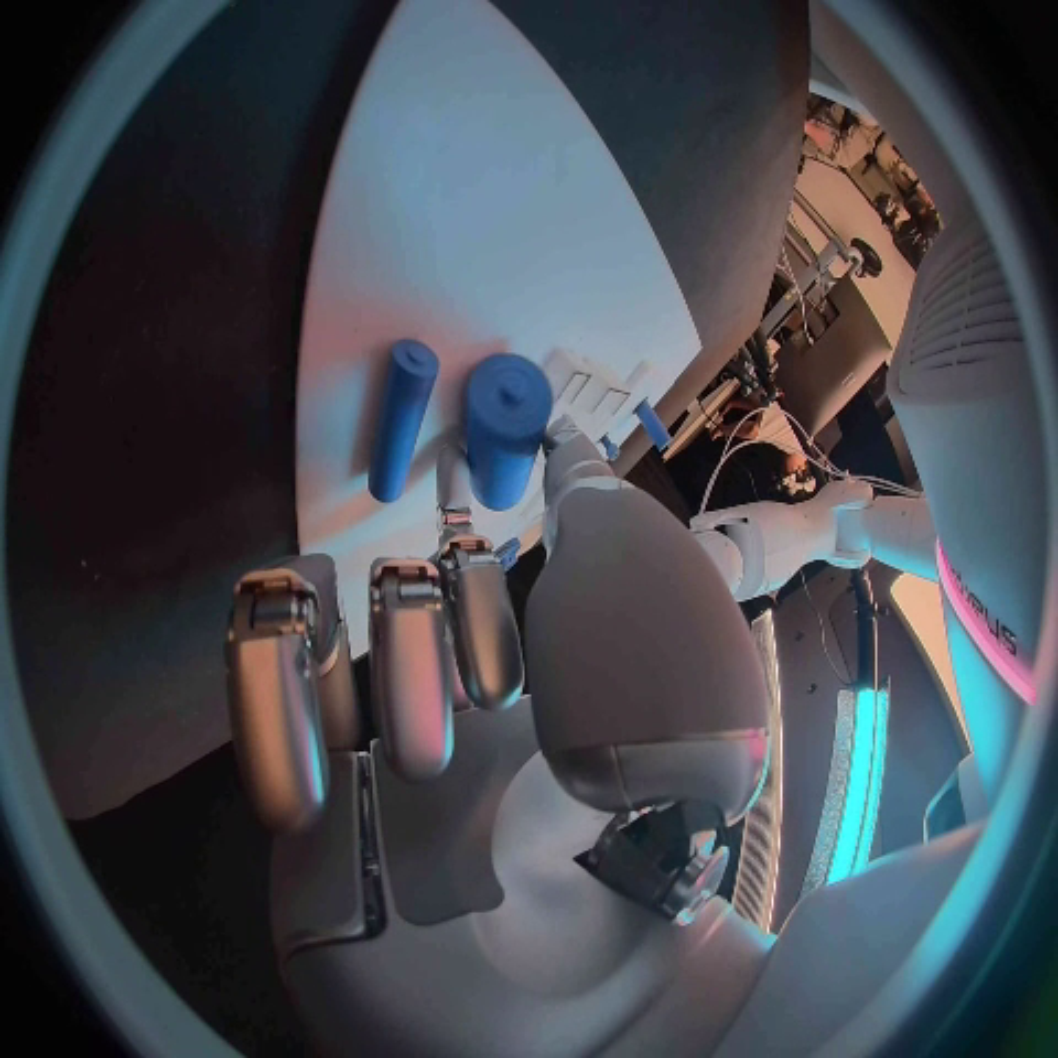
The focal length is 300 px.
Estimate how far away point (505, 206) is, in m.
0.064
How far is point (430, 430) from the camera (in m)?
0.119
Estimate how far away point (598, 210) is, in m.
0.082
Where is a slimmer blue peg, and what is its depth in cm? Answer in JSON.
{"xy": [404, 417], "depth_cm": 7.9}
